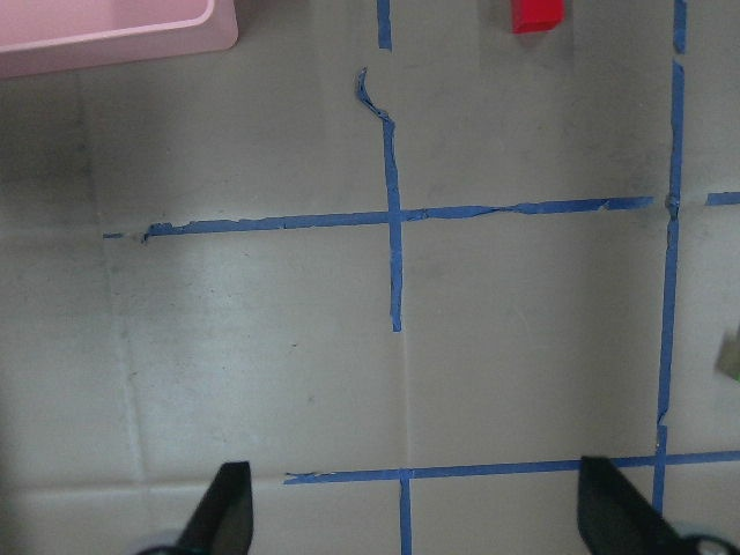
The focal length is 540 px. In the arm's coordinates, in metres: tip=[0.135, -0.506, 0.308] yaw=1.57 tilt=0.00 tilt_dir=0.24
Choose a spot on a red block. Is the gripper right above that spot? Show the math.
Red block: pixel (538, 20)
Spot straight below the gripper: (386, 302)
Gap right in the picture ≈ 0.116 m
Gap up in the picture ≈ 0.218 m
Picture right, in the arm's axes = (cos(yaw), sin(yaw)) = (cos(1.57), sin(1.57)) = (0.001, 1.000)
Picture up, in the arm's axes = (-sin(yaw), cos(yaw)) = (-1.000, 0.001)
Move = gap right × picture right + gap up × picture up = 0.116 × (0.001, 1.000) + 0.218 × (-1.000, 0.001) = (-0.218, 0.116) m
New position = tip + move = (0.135, -0.506) + (-0.218, 0.116) = (-0.083, -0.390) m
Length of the move = √((-0.218)² + 0.116²) = 0.247 m
Lined up (within 0.02 m)? 0.247 ≥ 0.02, so no
